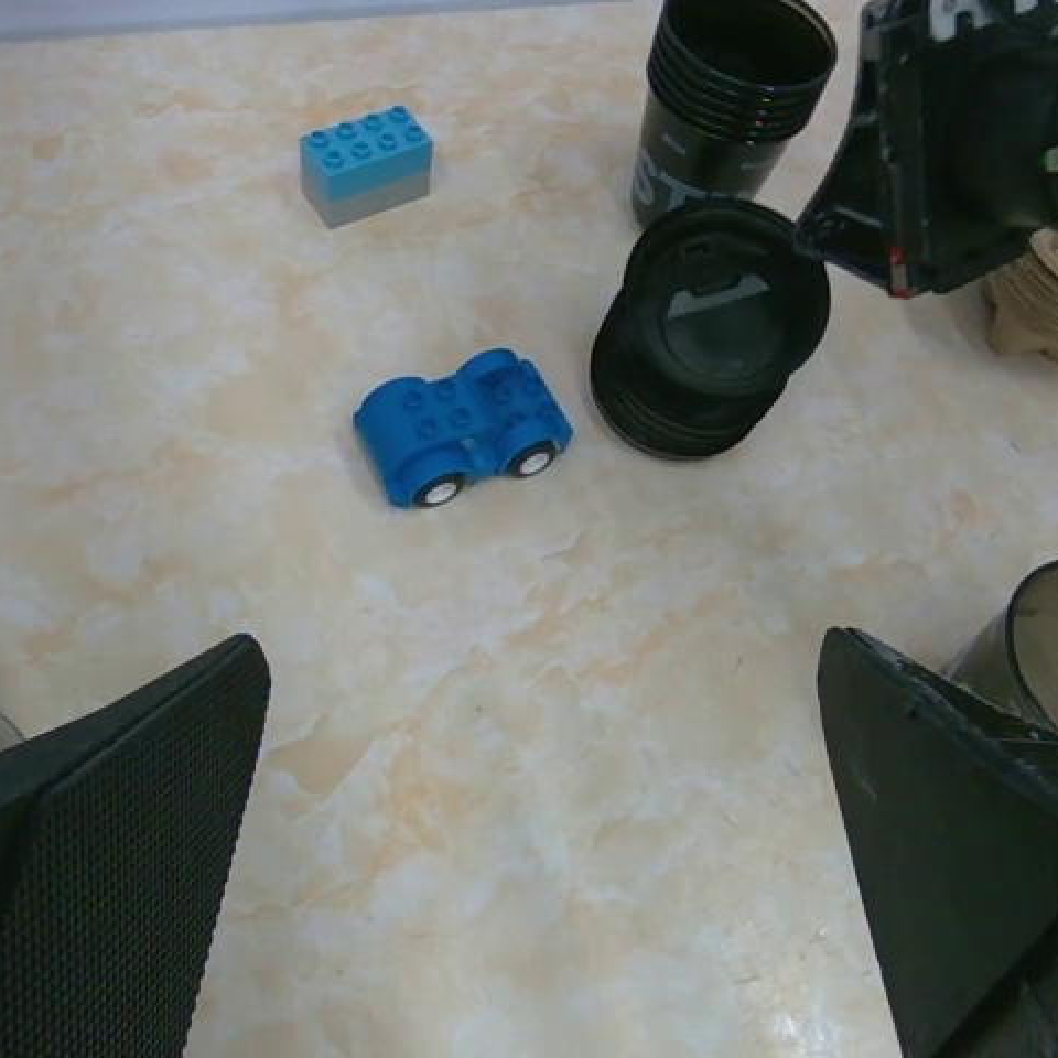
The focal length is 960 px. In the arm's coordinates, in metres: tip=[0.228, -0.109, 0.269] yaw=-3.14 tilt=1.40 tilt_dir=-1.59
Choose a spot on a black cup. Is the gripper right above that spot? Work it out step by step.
Black cup: pixel (710, 331)
Spot straight below the gripper: (441, 910)
Error right in the image: about 0.103 m
Error up in the image: about 0.238 m
Image right, in the arm's axes = (cos(yaw), sin(yaw)) = (cos(-3.14), sin(-3.14)) = (-1.000, -0.002)
Image up, in the arm's axes = (-sin(yaw), cos(yaw)) = (0.002, -1.000)
Move = error right * image right + error up * image up = 0.103 * (-1.000, -0.002) + 0.238 * (0.002, -1.000) = (-0.103, -0.238) m
Goal = tip + move = (0.228, -0.109) + (-0.103, -0.238) = (0.125, -0.347) m
Distance to move = sqrt((-0.103)^2 + (-0.238)^2) = 0.259 m
Lined up (within 0.02 m)? 0.259 >= 0.02, so no
